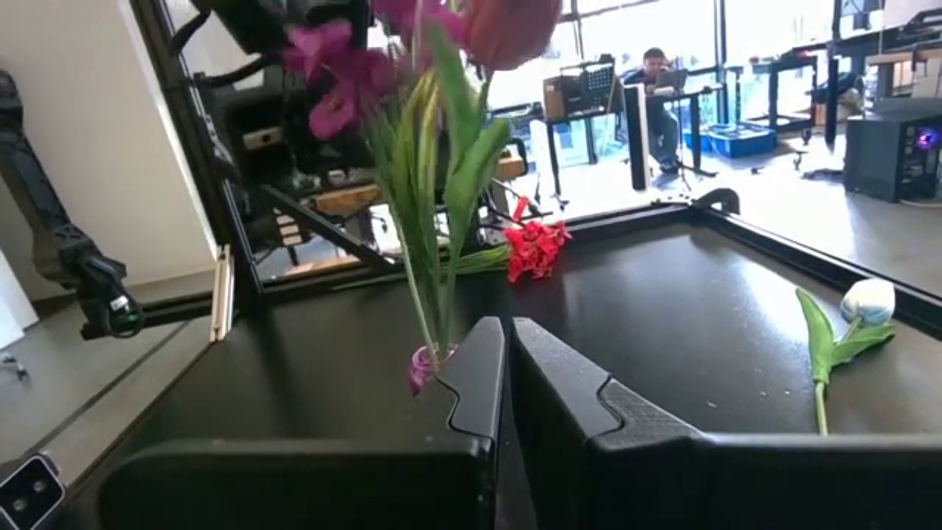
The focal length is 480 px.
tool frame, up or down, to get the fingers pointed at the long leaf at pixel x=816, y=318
down

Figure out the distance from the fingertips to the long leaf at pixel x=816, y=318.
approx. 40.5 cm

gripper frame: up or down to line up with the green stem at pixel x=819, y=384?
down

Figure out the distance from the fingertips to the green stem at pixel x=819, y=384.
approx. 36.6 cm

